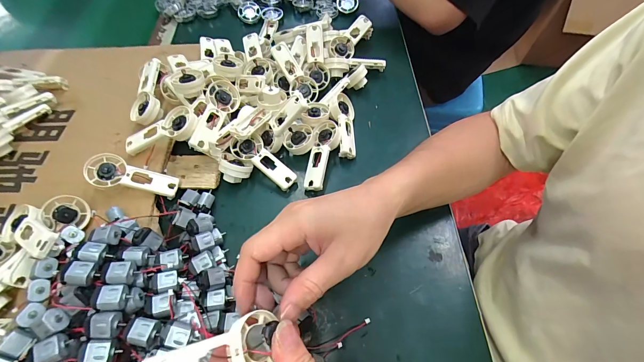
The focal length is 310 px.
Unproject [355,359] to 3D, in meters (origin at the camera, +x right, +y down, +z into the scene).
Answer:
(0.031, 0.166, 0.286)

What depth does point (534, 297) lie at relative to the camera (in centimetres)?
31.6

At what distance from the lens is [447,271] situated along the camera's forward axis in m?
0.328

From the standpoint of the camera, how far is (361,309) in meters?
0.307

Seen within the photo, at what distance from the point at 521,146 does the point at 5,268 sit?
0.528 metres

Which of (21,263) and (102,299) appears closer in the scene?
(102,299)

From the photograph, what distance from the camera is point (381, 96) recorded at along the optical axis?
457 millimetres

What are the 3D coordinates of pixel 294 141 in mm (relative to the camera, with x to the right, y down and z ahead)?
(-35, -50, 389)

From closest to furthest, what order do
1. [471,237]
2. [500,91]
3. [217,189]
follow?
[217,189] < [471,237] < [500,91]

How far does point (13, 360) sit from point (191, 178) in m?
0.214

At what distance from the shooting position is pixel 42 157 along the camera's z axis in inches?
15.04

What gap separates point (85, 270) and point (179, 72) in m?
0.252

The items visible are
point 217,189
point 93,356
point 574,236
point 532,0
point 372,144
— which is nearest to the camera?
point 93,356

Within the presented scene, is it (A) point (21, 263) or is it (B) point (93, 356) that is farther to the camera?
(A) point (21, 263)

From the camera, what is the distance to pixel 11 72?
0.438 meters

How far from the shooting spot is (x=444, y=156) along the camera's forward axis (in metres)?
0.311

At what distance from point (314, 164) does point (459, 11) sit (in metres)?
0.333

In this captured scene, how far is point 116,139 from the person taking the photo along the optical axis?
394 mm

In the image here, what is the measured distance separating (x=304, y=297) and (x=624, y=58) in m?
0.307

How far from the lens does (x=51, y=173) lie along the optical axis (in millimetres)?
369

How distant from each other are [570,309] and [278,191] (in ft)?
1.017

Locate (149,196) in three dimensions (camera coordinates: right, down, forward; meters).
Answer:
(-0.197, 0.017, 0.351)

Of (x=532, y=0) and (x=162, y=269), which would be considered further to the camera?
(x=532, y=0)
